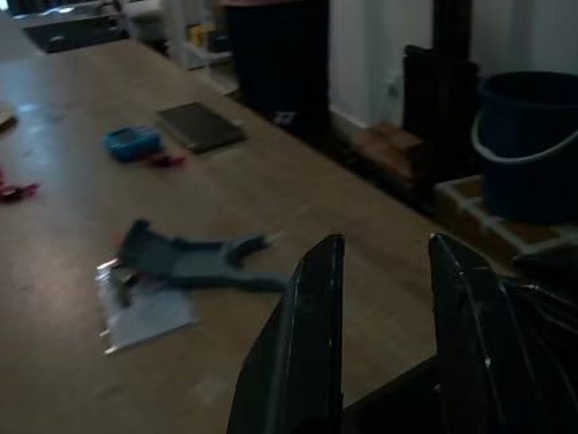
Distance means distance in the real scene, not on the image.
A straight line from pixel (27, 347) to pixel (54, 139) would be 16.1 inches long.
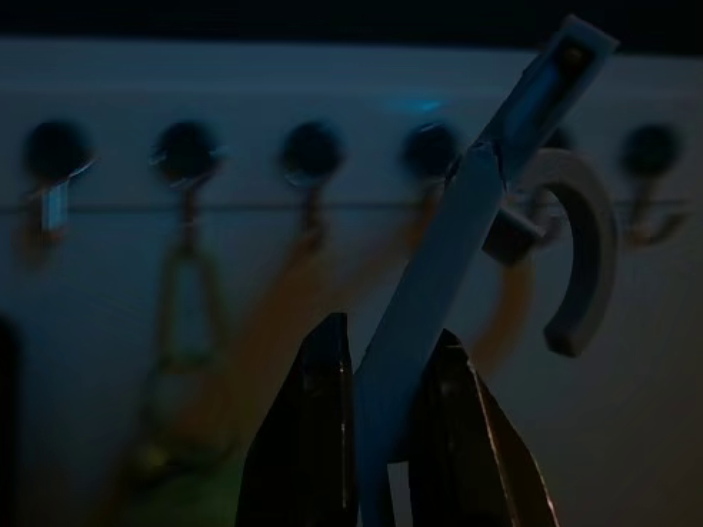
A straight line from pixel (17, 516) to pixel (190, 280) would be 3.9 inches long.
